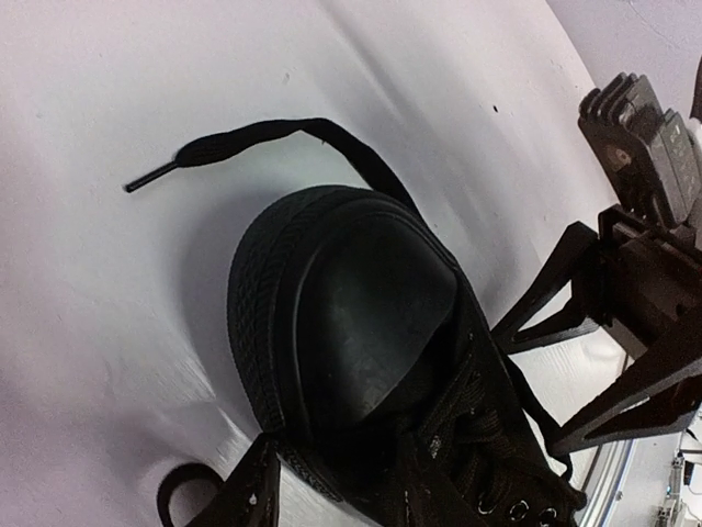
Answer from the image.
Pixel x=324, y=127 and pixel x=158, y=437: which of them is farther from the lens?
pixel x=324, y=127

In terms of depth, which comes first from the camera: pixel x=319, y=335 or pixel x=125, y=183?
pixel x=319, y=335

Going by depth from the camera, is pixel x=321, y=333 the nearer one relative to pixel x=434, y=86? (Y/N)
Y

From this vantage point, how far off is pixel x=204, y=269, in cm? No need to be exact. Leave out the unit.
11

Estimate the real-world distance between pixel x=321, y=333 and pixel x=158, y=437. (in cm) No need to be exact. Leave out the unit.
7

